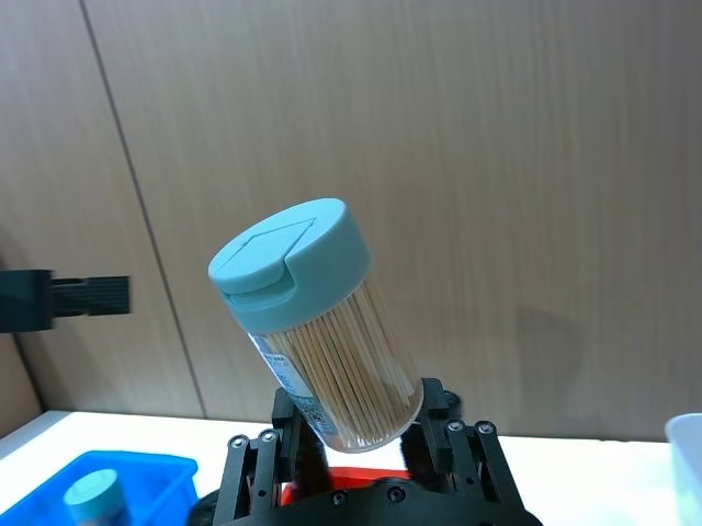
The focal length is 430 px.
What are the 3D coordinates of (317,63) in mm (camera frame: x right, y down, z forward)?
(-36, -228, 487)

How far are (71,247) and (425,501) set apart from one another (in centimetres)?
76.2

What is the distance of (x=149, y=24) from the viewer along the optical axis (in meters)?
0.543

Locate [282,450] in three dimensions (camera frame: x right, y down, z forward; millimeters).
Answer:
(-22, 62, 142)

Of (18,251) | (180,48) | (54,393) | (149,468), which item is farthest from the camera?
(54,393)

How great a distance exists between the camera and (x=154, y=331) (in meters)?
0.691

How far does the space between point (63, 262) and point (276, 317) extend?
0.752m

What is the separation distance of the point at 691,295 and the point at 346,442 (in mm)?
442

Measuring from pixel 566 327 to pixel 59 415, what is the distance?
88.0cm

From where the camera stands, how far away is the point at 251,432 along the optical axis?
2.112 feet

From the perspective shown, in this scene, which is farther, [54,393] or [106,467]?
[54,393]

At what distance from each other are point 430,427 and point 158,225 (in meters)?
0.585

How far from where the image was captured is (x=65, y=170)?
2.162 ft

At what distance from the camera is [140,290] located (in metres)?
0.676

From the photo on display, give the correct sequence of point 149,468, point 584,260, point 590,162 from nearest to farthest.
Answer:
point 590,162, point 584,260, point 149,468

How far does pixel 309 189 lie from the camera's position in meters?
0.534

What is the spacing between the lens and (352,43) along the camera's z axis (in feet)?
1.534

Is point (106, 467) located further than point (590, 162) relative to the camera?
Yes

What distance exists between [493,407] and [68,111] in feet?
2.352

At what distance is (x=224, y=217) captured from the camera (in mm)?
589

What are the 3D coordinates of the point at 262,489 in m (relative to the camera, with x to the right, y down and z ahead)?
(-0.025, 0.066, 0.126)

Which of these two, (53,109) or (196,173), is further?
(53,109)

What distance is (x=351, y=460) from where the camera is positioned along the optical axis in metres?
0.545
